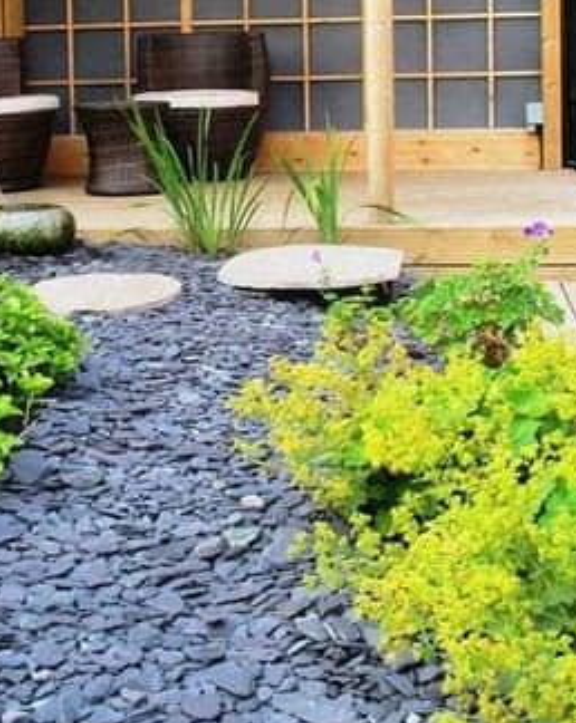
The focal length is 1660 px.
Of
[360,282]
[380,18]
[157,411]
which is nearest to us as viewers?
[157,411]

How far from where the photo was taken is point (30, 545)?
107 inches

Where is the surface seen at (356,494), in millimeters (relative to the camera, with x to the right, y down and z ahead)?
(105, 206, 2642)

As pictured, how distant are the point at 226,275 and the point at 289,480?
1804 millimetres

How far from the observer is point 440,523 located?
217cm

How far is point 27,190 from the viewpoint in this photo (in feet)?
25.7

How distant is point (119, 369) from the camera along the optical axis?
371 cm

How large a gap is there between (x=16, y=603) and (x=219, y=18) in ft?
21.4

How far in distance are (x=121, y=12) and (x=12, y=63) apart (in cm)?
105

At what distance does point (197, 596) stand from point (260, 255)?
8.08ft

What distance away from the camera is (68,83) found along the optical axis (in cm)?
886

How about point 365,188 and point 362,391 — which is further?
point 365,188

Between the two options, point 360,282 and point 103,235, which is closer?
point 360,282

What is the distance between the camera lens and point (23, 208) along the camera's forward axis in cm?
556

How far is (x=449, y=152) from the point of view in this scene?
8504mm

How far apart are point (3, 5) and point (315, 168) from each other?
6.34 ft

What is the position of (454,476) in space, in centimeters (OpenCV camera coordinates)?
(23, 16, 231)

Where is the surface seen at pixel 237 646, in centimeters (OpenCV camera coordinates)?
(-7, 40, 241)

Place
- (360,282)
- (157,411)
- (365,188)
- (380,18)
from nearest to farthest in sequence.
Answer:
(157,411) < (360,282) < (380,18) < (365,188)

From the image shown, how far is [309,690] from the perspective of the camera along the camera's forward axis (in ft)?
7.52

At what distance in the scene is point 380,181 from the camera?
5833 millimetres

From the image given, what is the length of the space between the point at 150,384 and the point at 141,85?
4.64 metres

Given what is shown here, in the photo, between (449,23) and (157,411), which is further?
(449,23)
